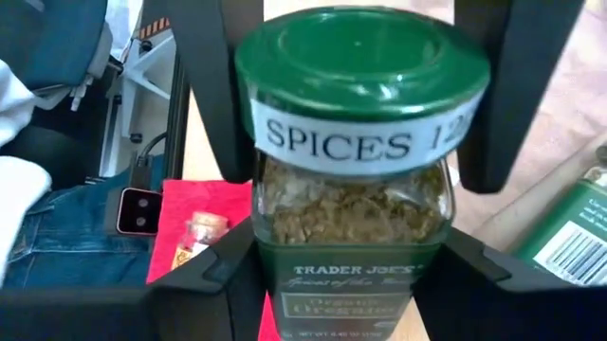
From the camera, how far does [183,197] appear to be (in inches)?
11.49

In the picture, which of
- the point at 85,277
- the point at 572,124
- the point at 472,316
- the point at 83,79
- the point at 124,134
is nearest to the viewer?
the point at 472,316

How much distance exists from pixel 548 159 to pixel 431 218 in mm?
164

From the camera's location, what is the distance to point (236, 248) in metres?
0.072

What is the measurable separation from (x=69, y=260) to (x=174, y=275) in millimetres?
593

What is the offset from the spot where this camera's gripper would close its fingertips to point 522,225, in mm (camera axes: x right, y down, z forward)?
(117, 14, 68)

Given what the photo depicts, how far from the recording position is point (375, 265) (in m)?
0.067

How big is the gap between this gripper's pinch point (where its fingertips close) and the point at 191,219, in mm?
186

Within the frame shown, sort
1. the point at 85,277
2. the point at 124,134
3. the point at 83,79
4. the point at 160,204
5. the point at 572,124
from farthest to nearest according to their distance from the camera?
the point at 124,134 > the point at 83,79 > the point at 85,277 > the point at 160,204 > the point at 572,124

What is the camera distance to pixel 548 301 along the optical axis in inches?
1.86

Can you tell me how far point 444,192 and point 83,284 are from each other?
612mm

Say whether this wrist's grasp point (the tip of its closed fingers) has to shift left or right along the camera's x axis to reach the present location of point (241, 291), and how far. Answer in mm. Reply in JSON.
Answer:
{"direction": "left", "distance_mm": 24}

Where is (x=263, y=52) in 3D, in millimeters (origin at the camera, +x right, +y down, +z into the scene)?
(-7, -20, 52)

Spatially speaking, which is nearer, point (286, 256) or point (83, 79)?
point (286, 256)

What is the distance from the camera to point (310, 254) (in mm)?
65

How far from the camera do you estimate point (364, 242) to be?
0.211 ft

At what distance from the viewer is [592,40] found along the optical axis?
0.177 metres

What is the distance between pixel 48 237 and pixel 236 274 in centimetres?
63.5

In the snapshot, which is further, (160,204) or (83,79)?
(83,79)

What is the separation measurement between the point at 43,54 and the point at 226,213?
1.535 metres

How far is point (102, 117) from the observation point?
1.793 meters

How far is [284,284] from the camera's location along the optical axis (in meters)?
0.074

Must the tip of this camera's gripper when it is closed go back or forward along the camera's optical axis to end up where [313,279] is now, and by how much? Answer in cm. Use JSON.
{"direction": "back", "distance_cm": 3.8}

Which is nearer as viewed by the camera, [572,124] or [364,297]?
[364,297]

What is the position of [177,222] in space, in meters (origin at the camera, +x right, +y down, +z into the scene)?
(-0.118, 0.050, 0.289)

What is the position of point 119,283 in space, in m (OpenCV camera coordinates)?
(-0.312, 0.194, 0.517)
